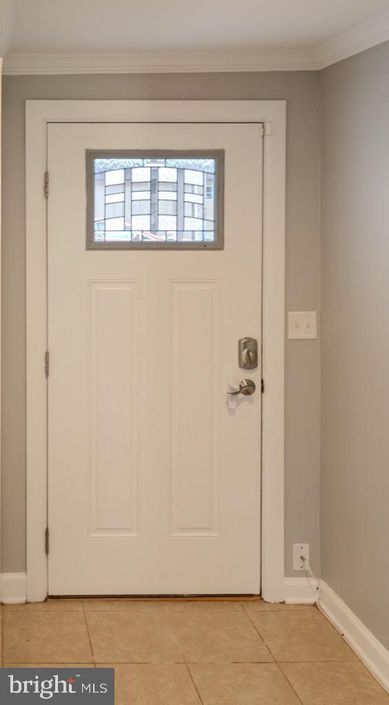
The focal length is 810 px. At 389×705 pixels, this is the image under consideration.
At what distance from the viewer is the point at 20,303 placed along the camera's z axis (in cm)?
351

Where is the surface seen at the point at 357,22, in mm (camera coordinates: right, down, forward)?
(611, -1239, 3049)

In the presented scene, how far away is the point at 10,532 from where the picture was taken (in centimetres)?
354

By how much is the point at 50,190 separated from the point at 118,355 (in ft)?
2.52

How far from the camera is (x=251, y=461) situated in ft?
11.7

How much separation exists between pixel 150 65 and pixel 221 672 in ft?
8.00

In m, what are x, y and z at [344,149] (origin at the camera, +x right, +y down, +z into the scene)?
(0.60, -0.81, 3.25)

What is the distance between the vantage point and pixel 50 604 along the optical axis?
351 centimetres

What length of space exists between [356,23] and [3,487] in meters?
2.37

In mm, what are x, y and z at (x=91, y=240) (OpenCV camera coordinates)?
(-445, -484, 3512)

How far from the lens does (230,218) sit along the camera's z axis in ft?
11.5

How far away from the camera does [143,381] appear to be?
3.54 m

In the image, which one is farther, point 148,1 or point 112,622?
point 112,622

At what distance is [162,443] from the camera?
355cm

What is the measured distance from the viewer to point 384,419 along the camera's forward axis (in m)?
2.89

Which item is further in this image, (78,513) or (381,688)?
(78,513)

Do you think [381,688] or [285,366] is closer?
[381,688]

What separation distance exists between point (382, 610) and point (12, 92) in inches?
101

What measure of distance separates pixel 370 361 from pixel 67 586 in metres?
1.66

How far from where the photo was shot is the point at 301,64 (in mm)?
3465

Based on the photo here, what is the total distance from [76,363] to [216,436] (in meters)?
0.69
